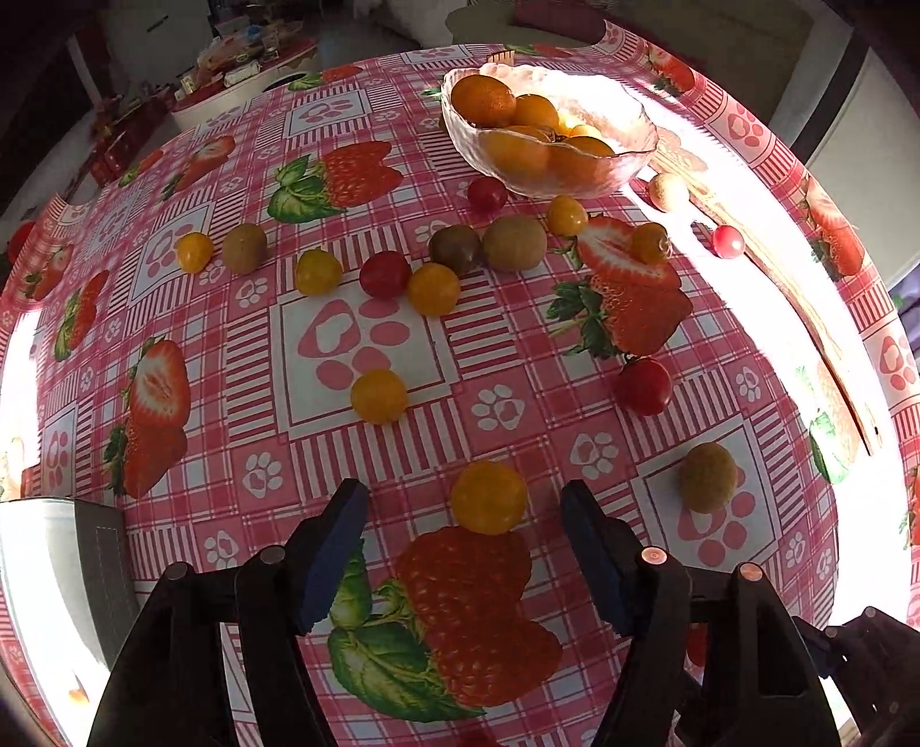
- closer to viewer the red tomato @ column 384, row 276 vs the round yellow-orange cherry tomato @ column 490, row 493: The round yellow-orange cherry tomato.
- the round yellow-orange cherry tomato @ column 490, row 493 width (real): 2 cm.
